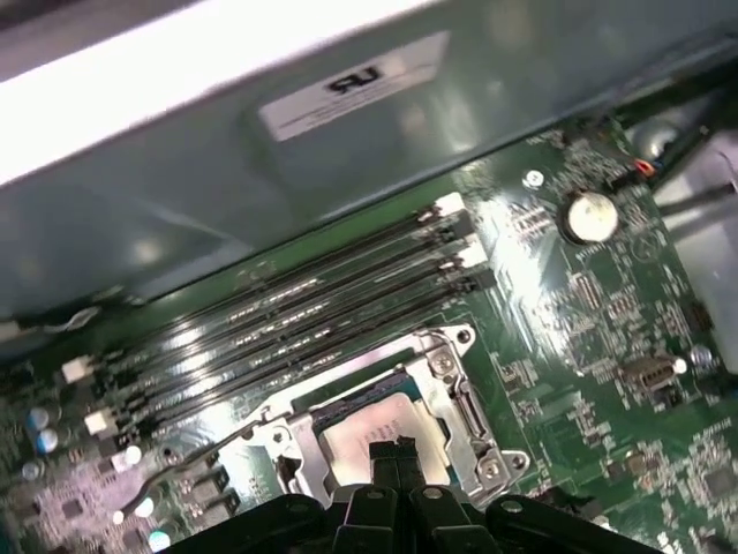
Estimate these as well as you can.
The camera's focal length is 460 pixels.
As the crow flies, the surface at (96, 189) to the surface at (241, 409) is 5 in.
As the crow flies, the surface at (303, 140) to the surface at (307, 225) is 4 in.
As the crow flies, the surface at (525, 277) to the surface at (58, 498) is 8 in.
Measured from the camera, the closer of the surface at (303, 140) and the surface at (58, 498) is the surface at (303, 140).
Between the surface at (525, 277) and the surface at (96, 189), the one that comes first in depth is the surface at (96, 189).
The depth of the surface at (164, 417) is 7 in.
